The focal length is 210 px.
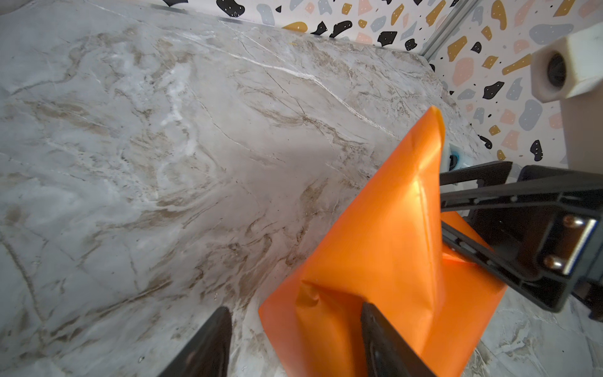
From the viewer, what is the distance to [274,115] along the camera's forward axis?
0.309 meters

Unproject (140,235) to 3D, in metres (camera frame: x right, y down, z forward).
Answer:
(-0.143, 0.033, 0.192)

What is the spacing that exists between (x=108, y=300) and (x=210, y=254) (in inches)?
3.14

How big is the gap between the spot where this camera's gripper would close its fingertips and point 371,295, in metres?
0.034

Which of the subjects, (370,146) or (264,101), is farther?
(370,146)

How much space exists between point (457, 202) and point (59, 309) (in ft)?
0.931

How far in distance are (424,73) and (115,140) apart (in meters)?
0.658

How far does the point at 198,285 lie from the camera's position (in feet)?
0.631

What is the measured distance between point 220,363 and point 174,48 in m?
0.362

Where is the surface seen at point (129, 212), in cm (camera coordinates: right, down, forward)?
(-15.6, 1.4, 19.6)

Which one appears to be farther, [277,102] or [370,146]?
[370,146]

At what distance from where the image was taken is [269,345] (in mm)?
192

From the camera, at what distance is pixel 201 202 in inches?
8.78

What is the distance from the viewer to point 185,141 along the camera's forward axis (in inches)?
9.63

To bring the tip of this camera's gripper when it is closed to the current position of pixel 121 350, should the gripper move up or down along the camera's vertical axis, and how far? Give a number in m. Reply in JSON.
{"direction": "down", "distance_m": 0.058}

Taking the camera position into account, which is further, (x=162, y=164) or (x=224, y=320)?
(x=162, y=164)

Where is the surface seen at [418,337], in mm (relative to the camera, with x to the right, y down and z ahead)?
(50, 55, 88)

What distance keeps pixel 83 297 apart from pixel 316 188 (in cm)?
24.0

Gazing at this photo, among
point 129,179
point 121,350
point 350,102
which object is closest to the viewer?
point 121,350

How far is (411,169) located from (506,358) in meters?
0.366

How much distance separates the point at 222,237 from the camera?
0.216 metres

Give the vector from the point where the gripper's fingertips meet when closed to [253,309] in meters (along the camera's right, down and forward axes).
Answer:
(-0.042, 0.050, 0.104)

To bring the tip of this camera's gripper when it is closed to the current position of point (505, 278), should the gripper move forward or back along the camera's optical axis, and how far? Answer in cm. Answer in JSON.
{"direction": "forward", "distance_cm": 2.0}

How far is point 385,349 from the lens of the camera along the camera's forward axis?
0.069m

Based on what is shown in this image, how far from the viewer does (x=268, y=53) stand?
36.3cm

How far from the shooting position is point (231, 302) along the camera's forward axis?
196 mm

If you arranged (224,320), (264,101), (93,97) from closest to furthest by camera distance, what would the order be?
(224,320), (93,97), (264,101)
